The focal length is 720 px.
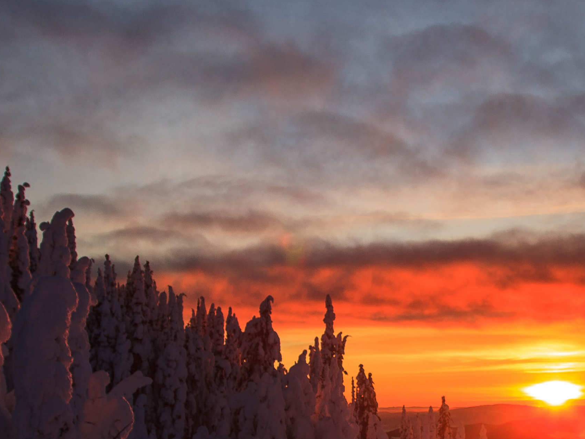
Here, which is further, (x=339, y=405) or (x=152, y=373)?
(x=152, y=373)

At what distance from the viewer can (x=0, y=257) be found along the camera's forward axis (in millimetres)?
43586

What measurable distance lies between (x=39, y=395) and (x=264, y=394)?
28387 mm

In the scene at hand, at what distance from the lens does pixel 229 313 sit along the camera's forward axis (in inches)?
3043

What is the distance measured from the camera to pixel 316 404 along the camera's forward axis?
50.5 m

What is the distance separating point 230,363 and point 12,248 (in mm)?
28977

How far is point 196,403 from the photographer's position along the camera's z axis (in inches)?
2391

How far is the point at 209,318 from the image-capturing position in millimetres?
78458

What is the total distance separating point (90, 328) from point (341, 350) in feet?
69.6

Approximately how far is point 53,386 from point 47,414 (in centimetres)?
85

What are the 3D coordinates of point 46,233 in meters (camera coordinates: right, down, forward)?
(-15.45, 0.95, 45.12)

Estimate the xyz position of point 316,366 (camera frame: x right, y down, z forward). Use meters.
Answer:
(1.73, 10.94, 52.99)

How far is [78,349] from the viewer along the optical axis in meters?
27.7

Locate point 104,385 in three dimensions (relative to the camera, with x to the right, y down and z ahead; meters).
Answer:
(-6.35, 5.62, 23.93)

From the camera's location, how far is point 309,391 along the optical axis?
4994 centimetres

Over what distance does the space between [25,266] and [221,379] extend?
25583mm

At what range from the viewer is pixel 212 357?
6986cm

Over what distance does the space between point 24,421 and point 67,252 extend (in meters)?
23.3

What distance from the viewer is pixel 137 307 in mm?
61898
